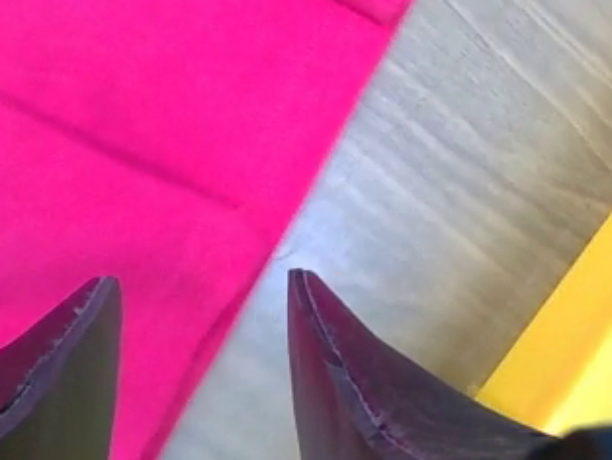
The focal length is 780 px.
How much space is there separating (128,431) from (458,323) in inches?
4.61

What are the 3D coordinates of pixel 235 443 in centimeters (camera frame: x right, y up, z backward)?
(-2.4, -7.2, -26.3)

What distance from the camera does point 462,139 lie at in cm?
26.8

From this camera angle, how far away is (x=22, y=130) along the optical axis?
0.232 metres

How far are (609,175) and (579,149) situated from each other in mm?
14

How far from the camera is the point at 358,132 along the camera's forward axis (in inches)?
10.23

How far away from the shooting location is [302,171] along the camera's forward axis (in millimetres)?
253

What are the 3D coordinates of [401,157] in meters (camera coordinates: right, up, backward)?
(0.032, 0.025, -0.264)

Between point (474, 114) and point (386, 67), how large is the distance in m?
0.035

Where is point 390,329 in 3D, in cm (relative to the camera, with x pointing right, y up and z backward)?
(2.8, -3.4, -27.0)

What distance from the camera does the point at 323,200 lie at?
0.853 ft

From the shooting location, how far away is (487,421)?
0.081 m

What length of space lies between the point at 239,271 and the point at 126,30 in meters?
0.085

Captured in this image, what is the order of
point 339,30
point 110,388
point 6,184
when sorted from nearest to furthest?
point 110,388 → point 6,184 → point 339,30

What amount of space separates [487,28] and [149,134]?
4.70 inches

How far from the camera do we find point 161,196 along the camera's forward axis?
0.244 m

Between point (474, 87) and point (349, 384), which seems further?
point (474, 87)

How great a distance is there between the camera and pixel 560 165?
0.906 ft

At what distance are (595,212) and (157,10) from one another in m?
0.166

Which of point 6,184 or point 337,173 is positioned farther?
point 337,173

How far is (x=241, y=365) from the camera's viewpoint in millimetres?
261

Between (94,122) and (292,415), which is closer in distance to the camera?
(94,122)

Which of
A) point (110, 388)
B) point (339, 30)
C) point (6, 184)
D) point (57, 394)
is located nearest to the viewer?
point (57, 394)
